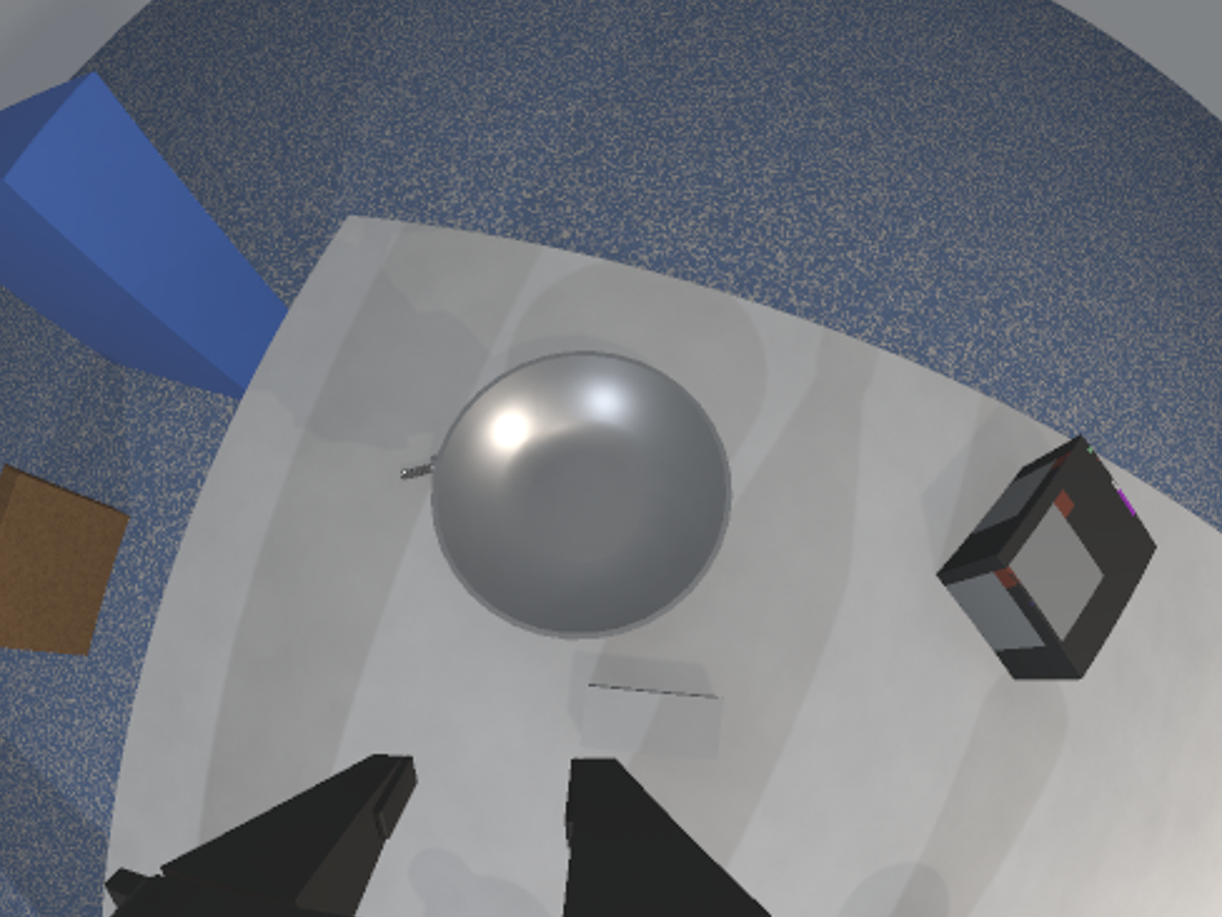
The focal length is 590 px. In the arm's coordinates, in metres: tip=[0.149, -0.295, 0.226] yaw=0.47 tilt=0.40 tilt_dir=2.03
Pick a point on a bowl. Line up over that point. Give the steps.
Bowl: pixel (582, 494)
Going straight down, the gripper lands at: (566, 707)
Offset right in the picture: about 0.012 m
Offset up in the picture: about 0.116 m
Picture right, in the arm's axes = (cos(yaw), sin(yaw)) = (cos(0.47), sin(0.47)) = (0.892, 0.453)
Picture up, in the arm's axes = (-sin(yaw), cos(yaw)) = (-0.453, 0.892)
Move = offset right * picture right + offset up * picture up = 0.012 * (0.892, 0.453) + 0.116 * (-0.453, 0.892) = (-0.042, 0.109) m
Target = tip + move = (0.149, -0.295) + (-0.042, 0.109) = (0.107, -0.186) m
Distance to move = sqrt((-0.042)^2 + 0.109^2) = 0.117 m
Already lined up (within 0.02 m)? 0.117 >= 0.02, so no
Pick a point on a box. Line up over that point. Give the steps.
Box: pixel (1052, 564)
Going straight down, the gripper lands at: (566, 707)
Offset right in the picture: about 0.262 m
Offset up in the picture: about 0.056 m
Picture right, in the arm's axes = (cos(yaw), sin(yaw)) = (cos(0.47), sin(0.47)) = (0.892, 0.453)
Picture up, in the arm's axes = (-sin(yaw), cos(yaw)) = (-0.453, 0.892)
Move = offset right * picture right + offset up * picture up = 0.262 * (0.892, 0.453) + 0.056 * (-0.453, 0.892) = (0.208, 0.169) m
Target = tip + move = (0.149, -0.295) + (0.208, 0.169) = (0.357, -0.126) m
Distance to move = sqrt(0.208^2 + 0.169^2) = 0.268 m
Already lined up (within 0.02 m)? 0.268 >= 0.02, so no
